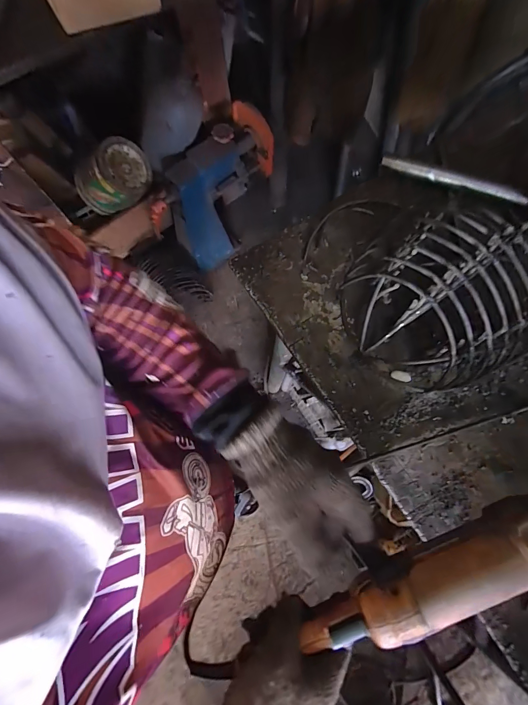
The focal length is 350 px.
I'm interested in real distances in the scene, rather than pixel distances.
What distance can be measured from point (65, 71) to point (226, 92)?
55.0 cm

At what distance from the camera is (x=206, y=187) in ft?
3.74

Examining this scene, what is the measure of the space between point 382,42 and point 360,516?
3.974ft

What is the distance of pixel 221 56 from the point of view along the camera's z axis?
1.04 m

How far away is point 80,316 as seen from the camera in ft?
0.73

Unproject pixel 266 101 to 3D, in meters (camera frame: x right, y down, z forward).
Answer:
(0.008, -0.785, 1.131)

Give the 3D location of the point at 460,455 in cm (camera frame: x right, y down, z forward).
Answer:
(24.2, 12.9, 41.8)

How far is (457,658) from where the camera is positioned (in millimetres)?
1057

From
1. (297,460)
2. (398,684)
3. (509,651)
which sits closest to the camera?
(297,460)

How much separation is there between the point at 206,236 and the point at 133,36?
0.59 meters

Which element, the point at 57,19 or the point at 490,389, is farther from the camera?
the point at 57,19

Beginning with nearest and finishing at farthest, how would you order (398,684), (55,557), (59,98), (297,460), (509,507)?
(55,557) → (297,460) → (509,507) → (398,684) → (59,98)

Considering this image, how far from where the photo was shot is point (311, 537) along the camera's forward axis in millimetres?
273

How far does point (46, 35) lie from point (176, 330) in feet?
2.85

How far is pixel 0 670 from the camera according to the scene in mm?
132

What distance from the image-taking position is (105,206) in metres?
1.20

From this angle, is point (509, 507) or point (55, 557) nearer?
point (55, 557)

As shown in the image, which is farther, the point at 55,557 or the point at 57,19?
the point at 57,19

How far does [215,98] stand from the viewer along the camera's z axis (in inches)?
45.77

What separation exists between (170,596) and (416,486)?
0.29 metres

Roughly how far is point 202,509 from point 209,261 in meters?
1.26

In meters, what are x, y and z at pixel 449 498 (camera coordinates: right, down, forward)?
(0.222, 0.176, 0.404)

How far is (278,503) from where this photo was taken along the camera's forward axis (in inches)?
10.82
